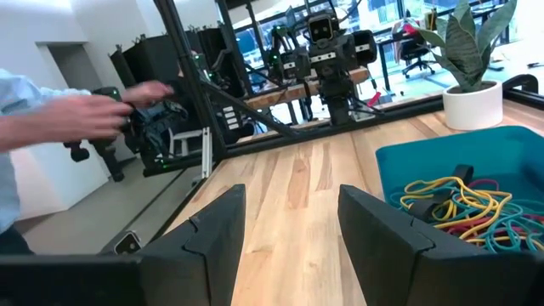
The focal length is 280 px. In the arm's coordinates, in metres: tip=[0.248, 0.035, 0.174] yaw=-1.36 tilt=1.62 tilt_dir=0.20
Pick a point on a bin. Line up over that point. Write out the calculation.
Bin: at (510, 145)
Where the gripper would land: below the picture
Gap right in the picture: about 0.279 m
Gap up in the picture: about 0.259 m
Picture right, in the arm's axes = (cos(yaw), sin(yaw)) = (cos(-1.36), sin(-1.36)) = (0.209, -0.978)
Picture up, in the arm's axes = (-sin(yaw), cos(yaw)) = (0.978, 0.209)
Move = gap right * picture right + gap up * picture up = 0.279 * (0.209, -0.978) + 0.259 * (0.978, 0.209) = (0.312, -0.219) m
Target = tip + move = (0.248, 0.035) + (0.312, -0.219) = (0.560, -0.184) m
Distance to move = sqrt(0.312^2 + (-0.219)^2) = 0.381 m
Lined up before the move (within 0.02 m)? 0.381 >= 0.02, so no
